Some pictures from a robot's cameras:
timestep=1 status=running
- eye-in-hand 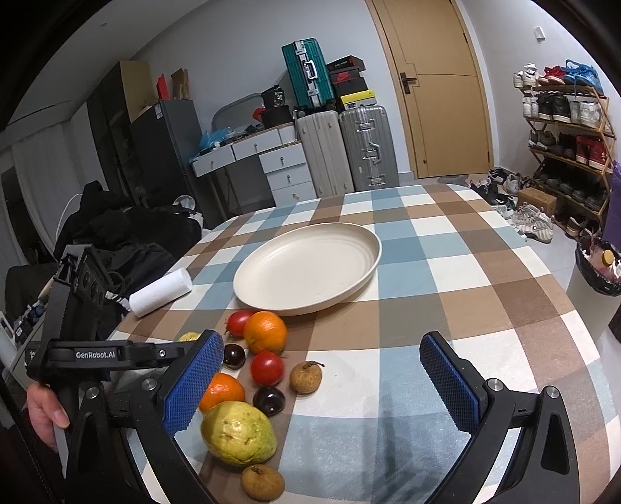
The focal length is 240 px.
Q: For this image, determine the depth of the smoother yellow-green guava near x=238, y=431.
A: Looks like 111 mm.
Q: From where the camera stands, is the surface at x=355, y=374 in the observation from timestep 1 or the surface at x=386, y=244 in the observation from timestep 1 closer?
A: The surface at x=355, y=374 in the observation from timestep 1, it seems.
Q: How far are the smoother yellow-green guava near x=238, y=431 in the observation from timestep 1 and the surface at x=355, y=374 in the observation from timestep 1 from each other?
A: About 103 mm, straight-line.
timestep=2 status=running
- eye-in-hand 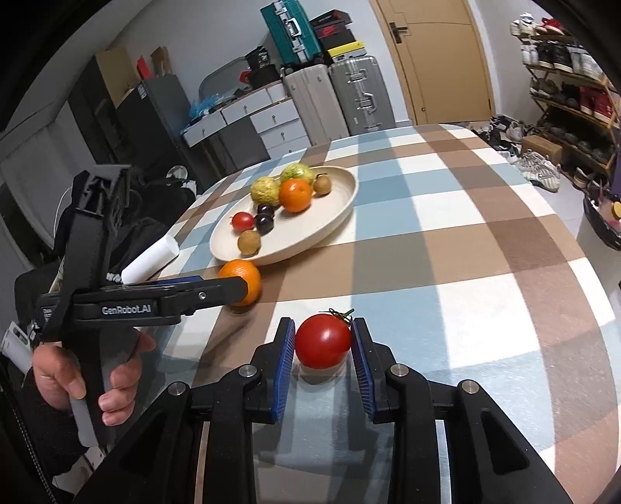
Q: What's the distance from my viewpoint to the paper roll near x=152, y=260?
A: Close to 340 mm.
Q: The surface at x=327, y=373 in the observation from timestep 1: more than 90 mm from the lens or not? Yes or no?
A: Yes.
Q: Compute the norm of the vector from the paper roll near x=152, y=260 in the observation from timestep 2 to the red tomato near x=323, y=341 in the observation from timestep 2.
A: It's about 378 mm.
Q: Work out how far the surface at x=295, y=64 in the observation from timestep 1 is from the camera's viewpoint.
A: The depth is 1300 mm.
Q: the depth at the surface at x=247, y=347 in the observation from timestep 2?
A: Depth: 179 mm.
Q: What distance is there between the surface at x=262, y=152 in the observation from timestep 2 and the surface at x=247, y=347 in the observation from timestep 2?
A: It's about 2327 mm.
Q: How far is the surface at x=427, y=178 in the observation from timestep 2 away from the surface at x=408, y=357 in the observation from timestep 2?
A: approx 229 mm
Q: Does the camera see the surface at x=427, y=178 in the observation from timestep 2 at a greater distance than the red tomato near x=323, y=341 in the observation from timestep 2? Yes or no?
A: Yes.
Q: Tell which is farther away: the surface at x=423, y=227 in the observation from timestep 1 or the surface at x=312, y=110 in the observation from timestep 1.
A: The surface at x=312, y=110 in the observation from timestep 1 is further away.
